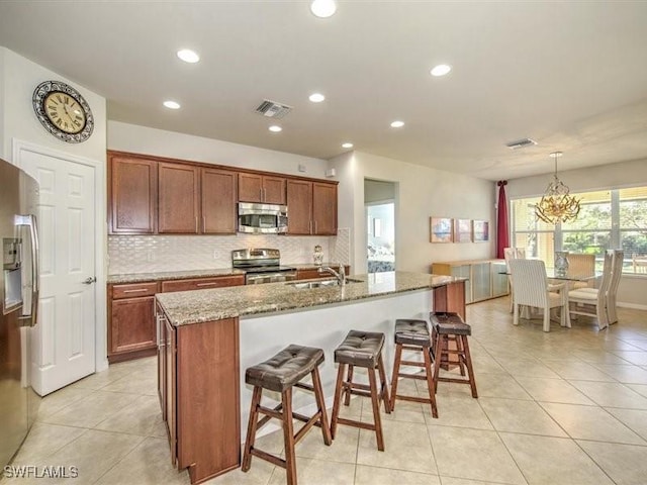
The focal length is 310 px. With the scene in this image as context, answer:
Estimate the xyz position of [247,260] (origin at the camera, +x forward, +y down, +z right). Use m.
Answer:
(4.62, 0.26, -1.14)

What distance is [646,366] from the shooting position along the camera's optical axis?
10.4 ft

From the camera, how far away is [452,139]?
4.52 meters

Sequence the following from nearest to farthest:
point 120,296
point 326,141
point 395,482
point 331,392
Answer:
point 395,482
point 331,392
point 120,296
point 326,141

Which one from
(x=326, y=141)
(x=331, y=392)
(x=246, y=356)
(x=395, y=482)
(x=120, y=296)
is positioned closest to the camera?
(x=395, y=482)

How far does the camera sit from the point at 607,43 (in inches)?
91.0

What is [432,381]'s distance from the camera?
7.45 feet

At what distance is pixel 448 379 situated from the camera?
2.55 m

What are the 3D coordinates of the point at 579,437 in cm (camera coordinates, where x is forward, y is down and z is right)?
(204, 128, 169)

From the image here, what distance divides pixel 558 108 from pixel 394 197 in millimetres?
2812

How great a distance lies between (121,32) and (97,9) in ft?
0.69

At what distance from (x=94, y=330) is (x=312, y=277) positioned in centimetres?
271

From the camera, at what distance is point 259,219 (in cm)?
452

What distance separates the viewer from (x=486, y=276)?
21.7ft

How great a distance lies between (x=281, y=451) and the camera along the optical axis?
194 centimetres

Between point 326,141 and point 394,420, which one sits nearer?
point 394,420

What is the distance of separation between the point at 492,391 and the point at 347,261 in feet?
9.59

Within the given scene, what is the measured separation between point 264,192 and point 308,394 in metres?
3.06

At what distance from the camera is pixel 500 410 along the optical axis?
2.36 meters

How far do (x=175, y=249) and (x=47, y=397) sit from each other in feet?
6.61

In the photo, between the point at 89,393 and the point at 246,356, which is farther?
the point at 89,393

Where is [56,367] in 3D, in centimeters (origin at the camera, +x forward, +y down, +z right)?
(271, 109, -234)
